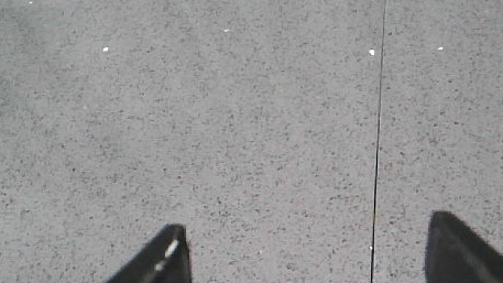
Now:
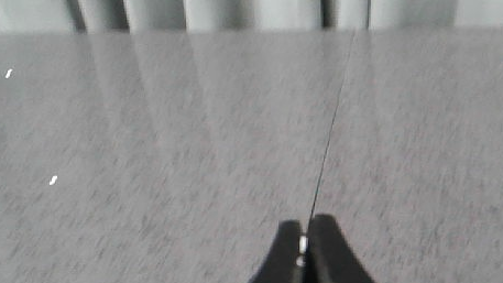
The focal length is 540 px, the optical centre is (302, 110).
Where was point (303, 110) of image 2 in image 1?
[348, 44]
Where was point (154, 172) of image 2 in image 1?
[214, 141]
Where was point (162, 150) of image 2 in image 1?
[215, 110]
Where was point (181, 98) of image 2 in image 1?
[218, 31]
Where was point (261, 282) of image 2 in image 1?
on the gripper
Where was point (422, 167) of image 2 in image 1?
[479, 123]
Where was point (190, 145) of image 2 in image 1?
[242, 103]
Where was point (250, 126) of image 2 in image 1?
[296, 70]
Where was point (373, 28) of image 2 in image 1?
out of view
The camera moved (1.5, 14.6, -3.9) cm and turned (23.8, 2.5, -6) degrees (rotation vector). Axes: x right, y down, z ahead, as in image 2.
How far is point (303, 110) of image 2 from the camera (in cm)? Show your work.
Same point in image 1: (348, 44)
Lens distortion: small
Without the rotation = (348, 44) rotated by (-23.8, -2.5, 6) degrees = (320, 277)
Disparity in y = 277 - 110 = 167 px
Pixels from centre = 277 - 110 = 167 px
Depth = (focal length * move down - pixels from centre * move ahead) / disparity = (540 * 14.6 - 167 * (-3.9)) / 167 = (7884 - (-651.3)) / 167 = 8535.3 / 167 = 51.1 cm
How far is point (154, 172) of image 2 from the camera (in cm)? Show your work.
Same point in image 1: (214, 141)
Lens distortion: small
Without the rotation = (214, 141) rotated by (-23.8, -2.5, 6) degrees = (161, 374)
Disparity in y = 374 - 172 = 202 px
Pixels from centre = 374 - 110 = 264 px
Depth = (focal length * move down - pixels from centre * move ahead) / disparity = (540 * 14.6 - 264 * (-3.9)) / 202 = (7884 - (-1029.6)) / 202 = 8913.6 / 202 = 44.1 cm
